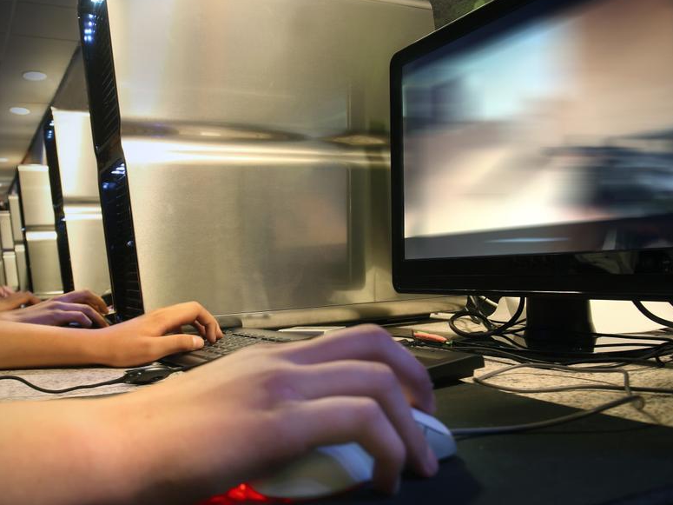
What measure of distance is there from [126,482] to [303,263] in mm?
691

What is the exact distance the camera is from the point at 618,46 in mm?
525

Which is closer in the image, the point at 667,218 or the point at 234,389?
the point at 234,389

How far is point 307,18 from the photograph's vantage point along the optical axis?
932 millimetres

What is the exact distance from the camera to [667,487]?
0.25 m

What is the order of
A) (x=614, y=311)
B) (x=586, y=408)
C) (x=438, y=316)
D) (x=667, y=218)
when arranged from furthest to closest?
(x=438, y=316)
(x=614, y=311)
(x=667, y=218)
(x=586, y=408)

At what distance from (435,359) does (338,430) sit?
28 centimetres

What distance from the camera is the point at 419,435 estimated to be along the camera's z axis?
0.87 feet

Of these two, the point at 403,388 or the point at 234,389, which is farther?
the point at 403,388

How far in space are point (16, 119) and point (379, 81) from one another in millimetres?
5123

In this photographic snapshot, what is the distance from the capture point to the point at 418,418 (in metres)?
0.28

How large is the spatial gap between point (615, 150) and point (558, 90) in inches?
3.7

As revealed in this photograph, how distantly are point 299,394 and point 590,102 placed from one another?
44 centimetres

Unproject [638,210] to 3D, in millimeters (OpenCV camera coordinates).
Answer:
(257, -35, 504)

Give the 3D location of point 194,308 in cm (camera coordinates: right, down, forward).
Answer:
(-18, 7, 71)

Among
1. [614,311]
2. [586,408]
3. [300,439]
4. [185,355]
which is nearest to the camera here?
[300,439]

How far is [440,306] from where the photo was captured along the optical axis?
1.05 meters

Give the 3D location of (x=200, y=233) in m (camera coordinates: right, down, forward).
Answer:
(-0.20, -0.03, 0.84)

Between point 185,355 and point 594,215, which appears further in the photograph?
point 185,355

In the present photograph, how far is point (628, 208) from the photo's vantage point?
1.68 ft

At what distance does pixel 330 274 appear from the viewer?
937 millimetres

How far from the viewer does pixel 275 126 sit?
91 cm

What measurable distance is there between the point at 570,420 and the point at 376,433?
0.57 feet
